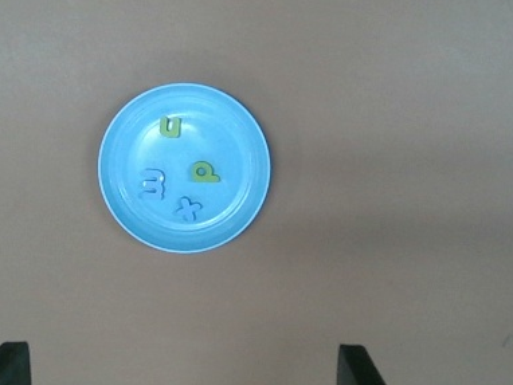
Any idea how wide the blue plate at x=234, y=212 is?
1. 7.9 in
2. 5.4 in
1. 7.9 in
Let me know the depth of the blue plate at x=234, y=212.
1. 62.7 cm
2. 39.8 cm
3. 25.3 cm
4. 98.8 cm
1. 62.7 cm
